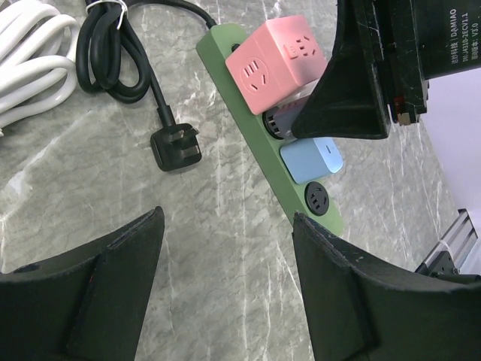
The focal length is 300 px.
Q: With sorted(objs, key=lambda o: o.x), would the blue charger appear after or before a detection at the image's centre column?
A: after
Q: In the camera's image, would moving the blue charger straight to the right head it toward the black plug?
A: no
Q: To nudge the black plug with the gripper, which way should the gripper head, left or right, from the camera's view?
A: left
